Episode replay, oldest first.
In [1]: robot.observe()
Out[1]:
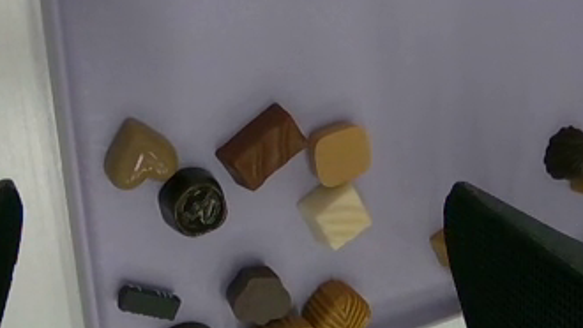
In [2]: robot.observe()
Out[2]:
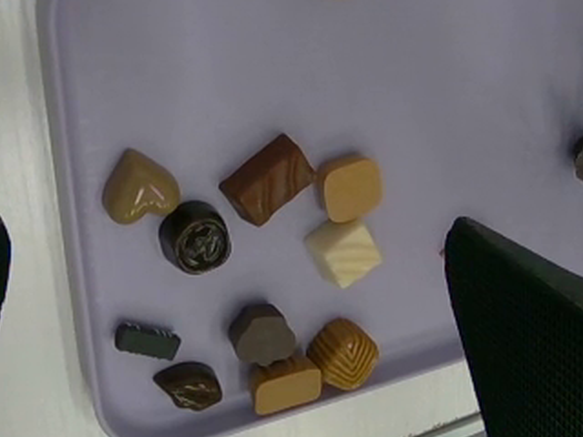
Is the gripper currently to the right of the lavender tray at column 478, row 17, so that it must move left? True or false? False.
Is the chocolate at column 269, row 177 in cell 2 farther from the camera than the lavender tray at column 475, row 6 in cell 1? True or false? False.
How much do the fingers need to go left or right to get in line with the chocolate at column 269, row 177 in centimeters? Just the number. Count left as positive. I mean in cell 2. -1.5
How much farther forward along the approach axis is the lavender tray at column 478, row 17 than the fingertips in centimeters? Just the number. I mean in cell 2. 16.5
